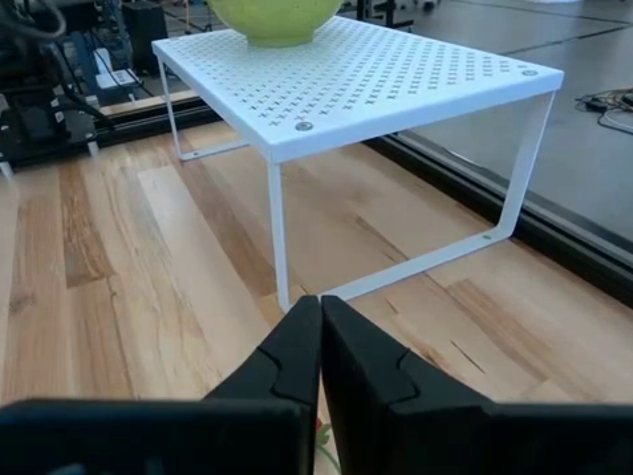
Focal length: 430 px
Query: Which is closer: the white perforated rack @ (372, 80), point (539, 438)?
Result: point (539, 438)
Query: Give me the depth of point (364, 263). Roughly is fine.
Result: 36 cm
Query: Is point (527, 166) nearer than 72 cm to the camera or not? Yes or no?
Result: yes
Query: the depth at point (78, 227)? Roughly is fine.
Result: 41 cm
